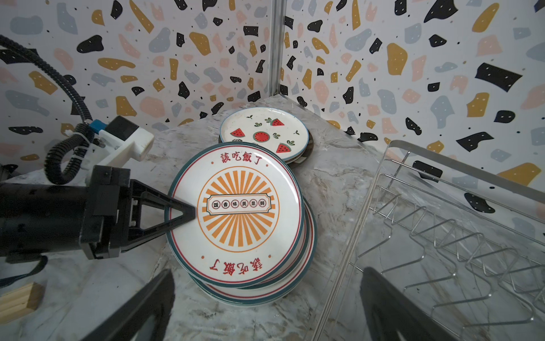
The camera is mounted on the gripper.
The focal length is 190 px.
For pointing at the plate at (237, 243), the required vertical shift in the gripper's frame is down.
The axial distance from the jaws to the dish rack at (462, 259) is 14.4cm.
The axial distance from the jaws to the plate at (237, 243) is 11.7cm.
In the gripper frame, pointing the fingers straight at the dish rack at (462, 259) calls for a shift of 31.1cm right and 16.8cm down.
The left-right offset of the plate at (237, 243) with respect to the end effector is 3.7cm left.
